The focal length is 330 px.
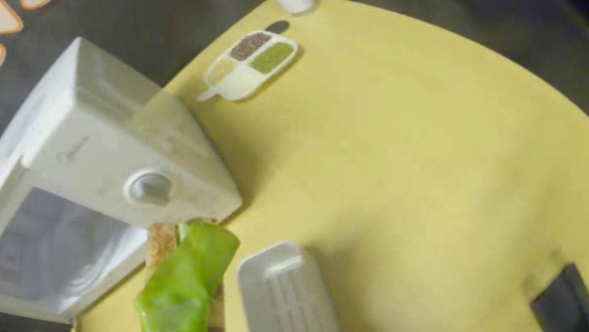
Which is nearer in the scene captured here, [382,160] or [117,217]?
[117,217]

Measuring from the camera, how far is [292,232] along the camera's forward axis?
331mm

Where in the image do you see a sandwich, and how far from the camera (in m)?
(182, 316), 0.095 m

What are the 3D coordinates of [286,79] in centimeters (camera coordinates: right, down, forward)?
(-0.3, -14.6, 45.8)

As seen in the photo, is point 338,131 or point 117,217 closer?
point 117,217

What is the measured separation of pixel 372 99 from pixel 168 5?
0.44 metres

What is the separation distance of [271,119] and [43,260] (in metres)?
0.49

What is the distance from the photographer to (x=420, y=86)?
0.35 m

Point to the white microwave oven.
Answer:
(102,157)

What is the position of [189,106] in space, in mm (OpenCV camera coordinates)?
(-178, -125, 535)

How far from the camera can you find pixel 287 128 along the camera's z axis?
40.9 cm

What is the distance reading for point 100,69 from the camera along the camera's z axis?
10.97 inches

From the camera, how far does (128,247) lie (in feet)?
1.20

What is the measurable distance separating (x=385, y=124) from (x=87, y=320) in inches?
22.05

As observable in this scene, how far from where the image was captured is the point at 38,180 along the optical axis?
207mm

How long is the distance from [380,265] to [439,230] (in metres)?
0.07

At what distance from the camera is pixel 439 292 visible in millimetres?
239

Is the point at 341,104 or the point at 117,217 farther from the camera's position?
the point at 341,104

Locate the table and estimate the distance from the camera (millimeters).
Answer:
(439, 198), 285 millimeters

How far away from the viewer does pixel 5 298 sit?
274 millimetres

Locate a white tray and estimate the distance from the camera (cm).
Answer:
(291, 318), 25.6 cm
